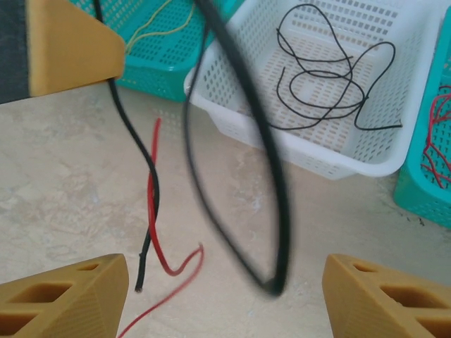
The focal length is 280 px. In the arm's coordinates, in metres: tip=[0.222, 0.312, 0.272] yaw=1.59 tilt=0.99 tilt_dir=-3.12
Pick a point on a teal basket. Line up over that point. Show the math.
Teal basket: at (411, 198)
Going straight down, the gripper lands at: (229, 309)
Gap right in the image ≈ 0.217 m
Gap up in the image ≈ 0.116 m
Image right, in the arm's axes = (cos(yaw), sin(yaw)) = (cos(1.59), sin(1.59)) = (-0.019, 1.000)
Image up, in the arm's axes = (-sin(yaw), cos(yaw)) = (-1.000, -0.019)
Move = gap right × image right + gap up × image up = 0.217 × (-0.019, 1.000) + 0.116 × (-1.000, -0.019) = (-0.120, 0.215) m
New position = tip + move = (0.222, 0.312) + (-0.120, 0.215) = (0.102, 0.527) m
Length of the move = √((-0.120)² + 0.215²) = 0.246 m
Already lined up (within 0.02 m)? 0.246 ≥ 0.02, so no
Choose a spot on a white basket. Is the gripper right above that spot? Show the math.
White basket: at (370, 156)
Going straight down, the gripper lands at: (229, 309)
Gap right in the image ≈ 0.172 m
Gap up in the image ≈ 0.165 m
Image right, in the arm's axes = (cos(yaw), sin(yaw)) = (cos(1.59), sin(1.59)) = (-0.019, 1.000)
Image up, in the arm's axes = (-sin(yaw), cos(yaw)) = (-1.000, -0.019)
Move = gap right × image right + gap up × image up = 0.172 × (-0.019, 1.000) + 0.165 × (-1.000, -0.019) = (-0.168, 0.169) m
New position = tip + move = (0.222, 0.312) + (-0.168, 0.169) = (0.054, 0.481) m
Length of the move = √((-0.168)² + 0.169²) = 0.238 m
Lined up (within 0.02 m)? 0.238 ≥ 0.02, so no
